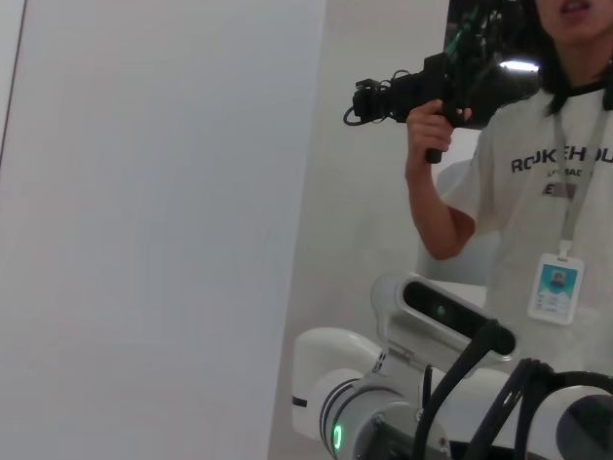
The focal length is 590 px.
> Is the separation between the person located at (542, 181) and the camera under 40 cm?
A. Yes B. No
B. No
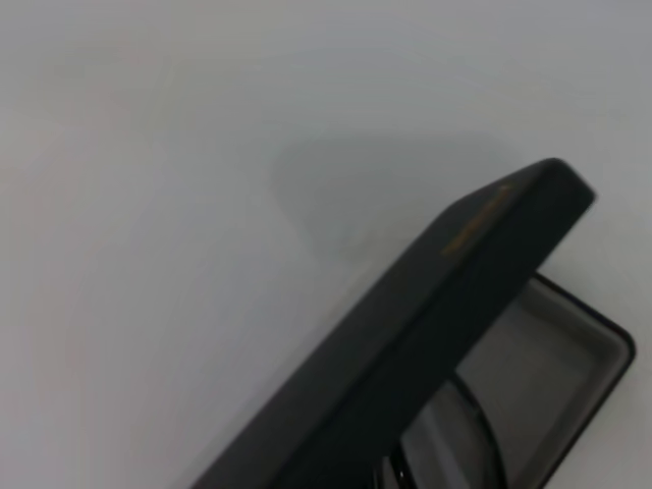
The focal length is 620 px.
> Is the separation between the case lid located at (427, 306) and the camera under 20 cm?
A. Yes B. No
A. Yes
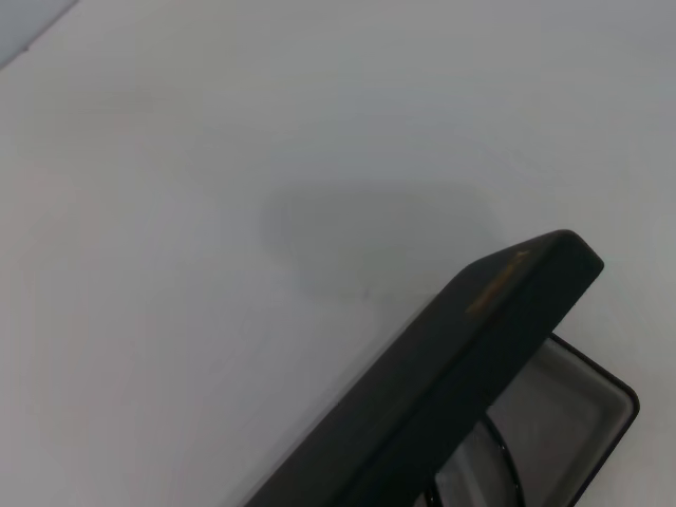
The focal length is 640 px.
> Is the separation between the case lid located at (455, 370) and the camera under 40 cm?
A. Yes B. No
A. Yes
